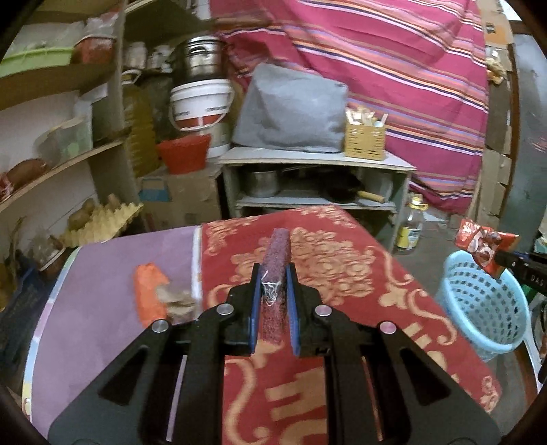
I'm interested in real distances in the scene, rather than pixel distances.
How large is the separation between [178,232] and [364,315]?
38.1 cm

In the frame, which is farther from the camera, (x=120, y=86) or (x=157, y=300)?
(x=120, y=86)

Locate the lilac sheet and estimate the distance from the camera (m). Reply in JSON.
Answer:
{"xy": [103, 291], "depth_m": 0.270}

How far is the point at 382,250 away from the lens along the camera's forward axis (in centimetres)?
35.4

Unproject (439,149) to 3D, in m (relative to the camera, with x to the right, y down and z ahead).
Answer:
(1.011, -0.420, 0.944)

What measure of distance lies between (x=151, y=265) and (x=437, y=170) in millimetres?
1485

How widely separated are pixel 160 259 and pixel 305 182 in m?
0.811

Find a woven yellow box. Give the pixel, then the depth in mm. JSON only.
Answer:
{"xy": [364, 140], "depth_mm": 700}

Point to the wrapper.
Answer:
(485,246)

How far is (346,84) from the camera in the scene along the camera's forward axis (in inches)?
33.58

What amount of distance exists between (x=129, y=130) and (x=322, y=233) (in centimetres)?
71.3

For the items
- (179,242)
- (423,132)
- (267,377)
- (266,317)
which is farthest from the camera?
(423,132)

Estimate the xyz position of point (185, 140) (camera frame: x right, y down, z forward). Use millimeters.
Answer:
(-342, -301, 729)

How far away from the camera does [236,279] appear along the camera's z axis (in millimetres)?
319

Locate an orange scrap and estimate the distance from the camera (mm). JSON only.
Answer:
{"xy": [147, 294], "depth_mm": 274}

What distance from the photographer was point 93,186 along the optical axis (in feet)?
2.215

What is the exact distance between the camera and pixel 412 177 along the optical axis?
1071 mm

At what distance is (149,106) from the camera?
0.745 meters

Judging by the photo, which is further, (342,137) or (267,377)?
(342,137)

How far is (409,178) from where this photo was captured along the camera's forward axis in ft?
2.346

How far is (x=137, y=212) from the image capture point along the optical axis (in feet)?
2.227
